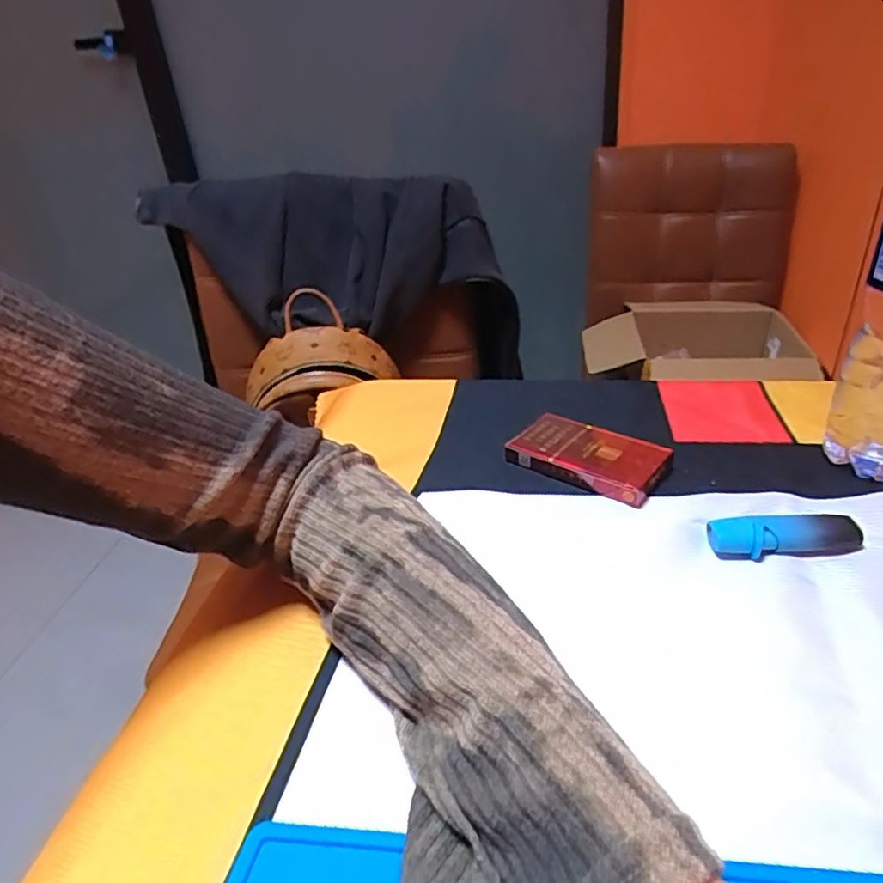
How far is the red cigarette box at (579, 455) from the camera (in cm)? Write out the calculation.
Opposite edges: (521, 431), (658, 480)
Real span: about 9.9 cm
Span in pixels = sqrt((658 - 521)^2 + (480 - 431)^2) = 145 px
Focal length: about 610 px
Depth = focal length * real span / span in pixels = 610 * 9.9 / 145 = 41.6 cm
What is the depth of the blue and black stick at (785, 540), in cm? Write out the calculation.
Opposite edges: (707, 540), (862, 533)
Real span: about 8.7 cm
Span in pixels = sqrt((862 - 707)^2 + (540 - 533)^2) = 155 px
Depth = focal length * real span / span in pixels = 610 * 8.7 / 155 = 34.2 cm
